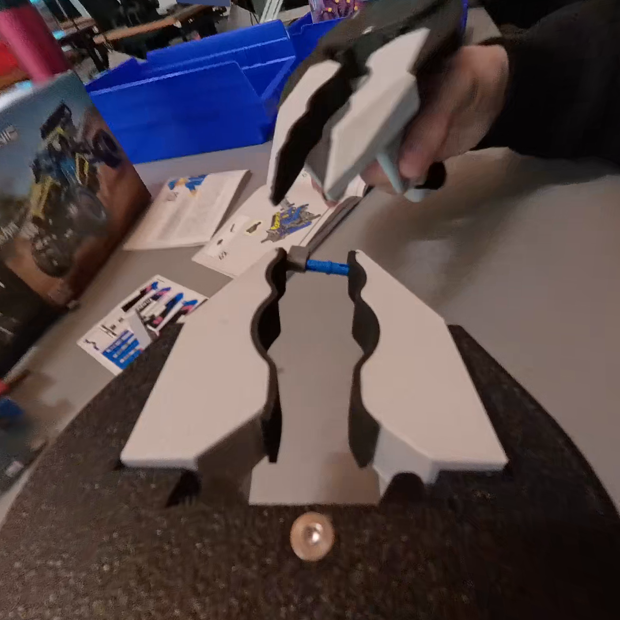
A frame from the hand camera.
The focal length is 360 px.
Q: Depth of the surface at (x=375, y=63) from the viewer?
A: 16.3 cm.
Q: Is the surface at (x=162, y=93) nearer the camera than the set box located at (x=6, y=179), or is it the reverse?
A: The set box located at (x=6, y=179).
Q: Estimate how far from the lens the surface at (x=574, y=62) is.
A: 23.7 cm.
